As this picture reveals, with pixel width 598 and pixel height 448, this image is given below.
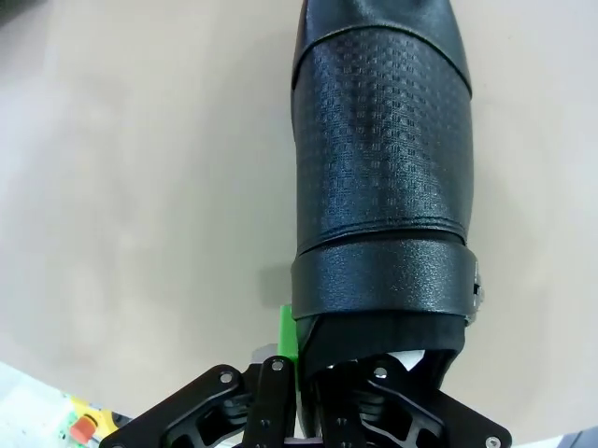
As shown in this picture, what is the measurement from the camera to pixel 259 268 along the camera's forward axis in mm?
213

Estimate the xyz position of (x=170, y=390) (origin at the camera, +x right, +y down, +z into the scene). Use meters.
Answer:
(-0.111, 0.137, 0.255)

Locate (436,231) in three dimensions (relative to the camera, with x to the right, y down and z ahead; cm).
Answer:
(4.0, 0.0, 9.4)

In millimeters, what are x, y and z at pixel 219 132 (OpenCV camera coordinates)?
(-48, -59, 193)

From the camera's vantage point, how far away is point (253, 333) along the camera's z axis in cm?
22.6

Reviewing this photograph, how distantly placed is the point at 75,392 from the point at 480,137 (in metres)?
0.436

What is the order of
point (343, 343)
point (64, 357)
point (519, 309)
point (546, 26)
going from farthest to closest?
1. point (64, 357)
2. point (519, 309)
3. point (546, 26)
4. point (343, 343)

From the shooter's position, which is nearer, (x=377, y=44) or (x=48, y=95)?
(x=377, y=44)

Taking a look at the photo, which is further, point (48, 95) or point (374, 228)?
point (48, 95)

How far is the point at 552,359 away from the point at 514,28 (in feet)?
0.804

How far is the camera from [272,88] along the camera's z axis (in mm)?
183

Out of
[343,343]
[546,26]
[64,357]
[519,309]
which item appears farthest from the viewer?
[64,357]

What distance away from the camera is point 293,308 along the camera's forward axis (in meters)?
0.111

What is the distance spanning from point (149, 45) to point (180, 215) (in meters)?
0.116

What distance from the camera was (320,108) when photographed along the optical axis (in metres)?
0.107

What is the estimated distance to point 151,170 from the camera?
0.673 feet

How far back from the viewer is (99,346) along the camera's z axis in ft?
0.837

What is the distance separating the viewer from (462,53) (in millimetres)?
112

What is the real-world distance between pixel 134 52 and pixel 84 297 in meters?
0.197

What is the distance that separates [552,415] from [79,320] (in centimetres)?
44.5

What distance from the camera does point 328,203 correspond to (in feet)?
0.340

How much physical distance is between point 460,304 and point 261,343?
0.167 metres
